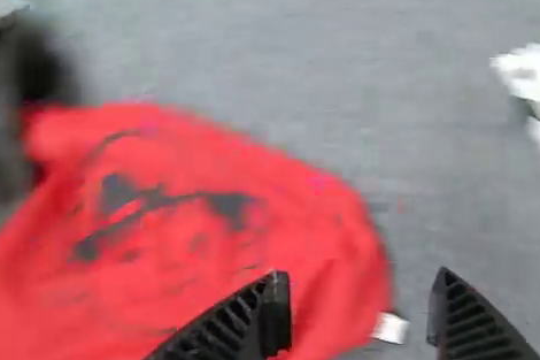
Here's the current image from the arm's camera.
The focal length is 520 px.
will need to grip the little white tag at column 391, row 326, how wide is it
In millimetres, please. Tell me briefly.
About 20 mm across.
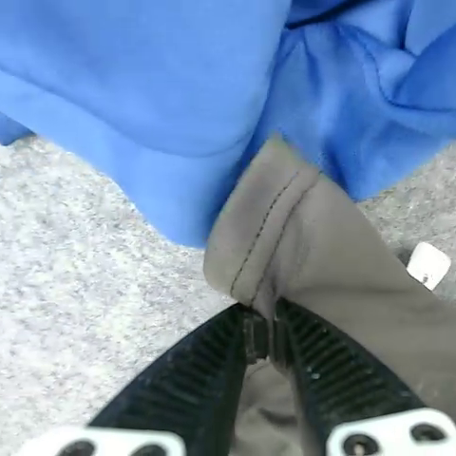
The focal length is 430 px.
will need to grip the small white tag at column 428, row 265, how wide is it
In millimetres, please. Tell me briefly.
About 16 mm across.
